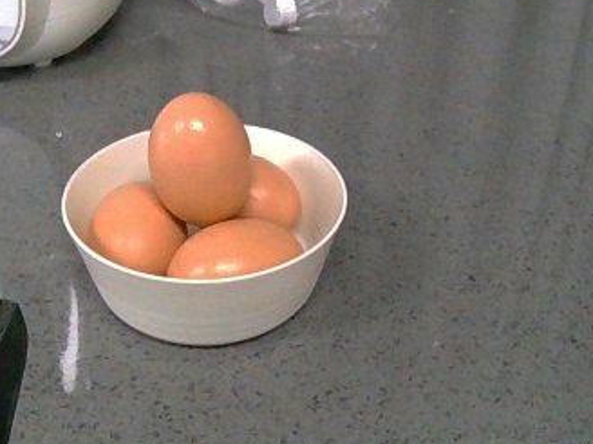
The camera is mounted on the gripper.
1. Say the depth of the round white bowl at (210, 304). (in cm) Format: JSON
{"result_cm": 26.7}
2. the depth at the point at (440, 215)? (in cm) Format: JSON
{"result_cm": 37.5}
3. Taking the point at (183, 199) as the closer one, how much farther is the point at (414, 100)? (in cm) Format: JSON
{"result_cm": 20.3}
4. Judge whether the point at (248, 286) lies more than 52 cm away from the camera. Format: JSON
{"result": false}
5. 20 cm: is the point at (15, 226) farther than that from the camera? Format: JSON
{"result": true}
6. Let me know the depth of the point at (301, 244). (in cm) Format: JSON
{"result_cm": 30.0}
7. In this picture, how far from the camera is the point at (546, 385)? (in cm) Format: JSON
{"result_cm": 28.6}
